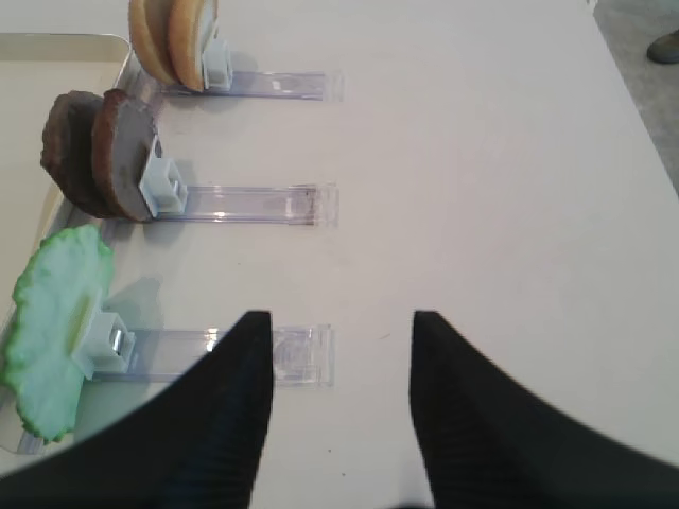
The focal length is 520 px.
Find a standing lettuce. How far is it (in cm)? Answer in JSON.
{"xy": [53, 319], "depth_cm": 25.1}
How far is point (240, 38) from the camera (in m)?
0.506
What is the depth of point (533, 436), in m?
0.069
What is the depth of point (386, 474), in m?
0.277
